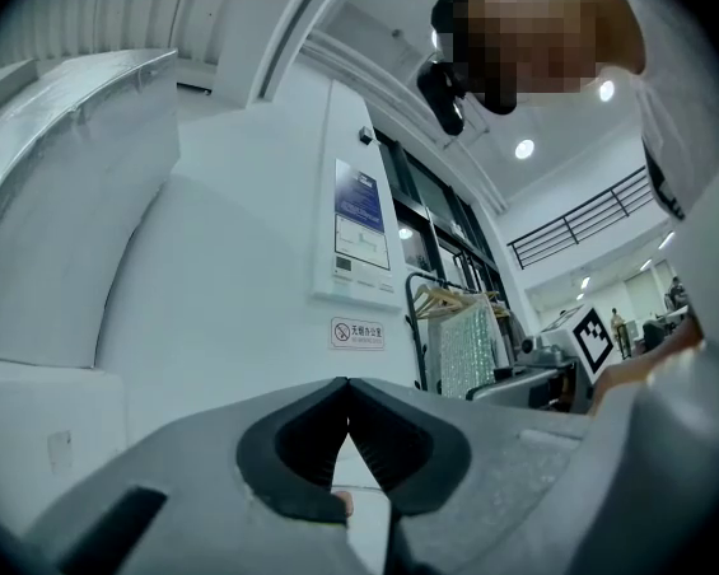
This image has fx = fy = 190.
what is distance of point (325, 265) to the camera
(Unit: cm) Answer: 69.4
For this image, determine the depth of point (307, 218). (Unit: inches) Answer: 30.3
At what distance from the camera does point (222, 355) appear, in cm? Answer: 42.6
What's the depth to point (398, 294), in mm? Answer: 896
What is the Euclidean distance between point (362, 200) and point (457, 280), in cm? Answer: 189.2
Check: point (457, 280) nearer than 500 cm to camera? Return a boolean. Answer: true
